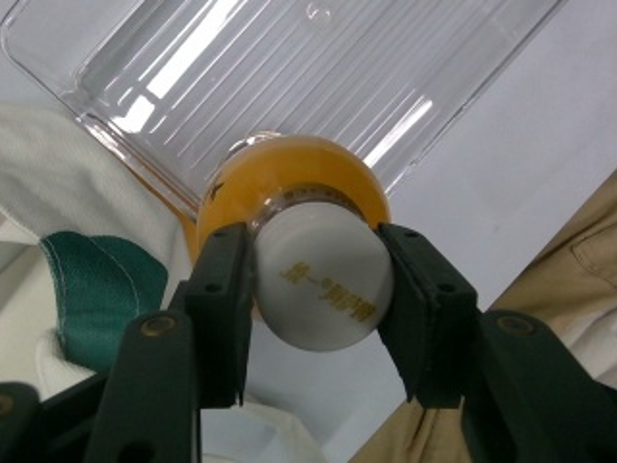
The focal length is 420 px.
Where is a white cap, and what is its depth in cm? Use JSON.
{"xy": [324, 288], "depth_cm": 9.1}
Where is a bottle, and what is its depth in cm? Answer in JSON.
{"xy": [294, 186], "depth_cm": 12.6}
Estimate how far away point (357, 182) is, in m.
0.134
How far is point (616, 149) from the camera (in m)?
0.283
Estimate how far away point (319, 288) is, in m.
0.091
